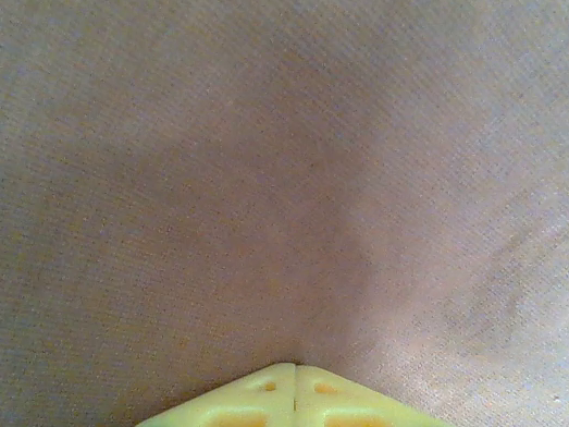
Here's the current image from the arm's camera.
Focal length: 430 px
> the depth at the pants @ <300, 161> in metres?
0.082 m
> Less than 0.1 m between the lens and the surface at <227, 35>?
yes
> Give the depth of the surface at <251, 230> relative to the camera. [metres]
0.083 m
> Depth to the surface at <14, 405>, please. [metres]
0.079 m
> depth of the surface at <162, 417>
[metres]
0.068 m
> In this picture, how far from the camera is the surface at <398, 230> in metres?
0.090 m
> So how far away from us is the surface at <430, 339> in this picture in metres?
0.097 m
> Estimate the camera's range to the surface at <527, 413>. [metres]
0.106 m
